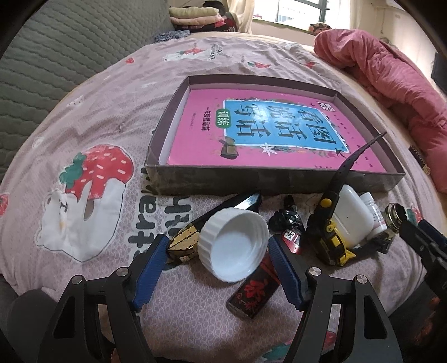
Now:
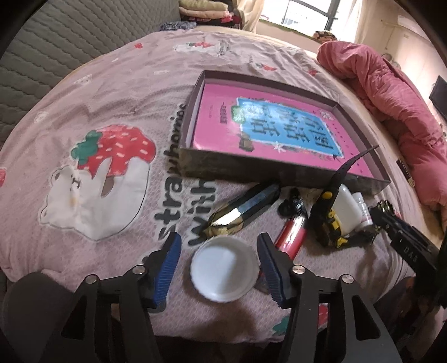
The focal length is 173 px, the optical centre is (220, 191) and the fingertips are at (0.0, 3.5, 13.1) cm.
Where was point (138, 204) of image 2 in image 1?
[113, 227]
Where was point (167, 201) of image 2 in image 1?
[141, 222]
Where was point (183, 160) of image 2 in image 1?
[153, 178]
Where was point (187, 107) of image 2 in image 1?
[161, 119]
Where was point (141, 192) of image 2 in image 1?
[116, 214]
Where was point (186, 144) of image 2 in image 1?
[159, 159]
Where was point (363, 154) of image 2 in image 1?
[369, 145]
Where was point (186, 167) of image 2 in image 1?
[159, 185]
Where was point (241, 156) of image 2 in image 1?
[217, 167]
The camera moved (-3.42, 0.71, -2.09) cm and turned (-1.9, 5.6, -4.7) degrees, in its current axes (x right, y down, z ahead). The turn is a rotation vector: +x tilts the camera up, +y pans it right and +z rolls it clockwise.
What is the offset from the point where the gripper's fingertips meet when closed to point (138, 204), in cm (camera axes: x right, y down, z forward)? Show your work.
Same point in image 1: (113, 227)
Lens distortion: too large to triangulate
Depth by eye ≈ 13.7 cm
Right of the camera ≈ -7.1 cm
Down from the camera ≈ 1.1 cm
Offset = (right, down, depth) - fingertips = (-7.1, 1.1, 13.7) - (0.0, 3.5, 13.1) = (-7.1, -2.4, 0.6) cm
Would closing now pinch that exact spot? no
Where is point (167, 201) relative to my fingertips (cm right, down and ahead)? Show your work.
Same point in image 1: (141, 222)
Lens distortion: too large to triangulate
Depth by eye ≈ 14.6 cm
Right of the camera = (x - centre x) · depth / focal length = (167 - 220) · 14.6 / 173 = -4.5 cm
Down from the camera = (y - centre y) · depth / focal length = (201 - 191) · 14.6 / 173 = 0.8 cm
Offset = (right, down, depth) - fingertips = (-4.5, 0.8, 14.6) - (0.0, 3.5, 13.1) = (-4.5, -2.7, 1.5) cm
Would closing now pinch that exact spot? no
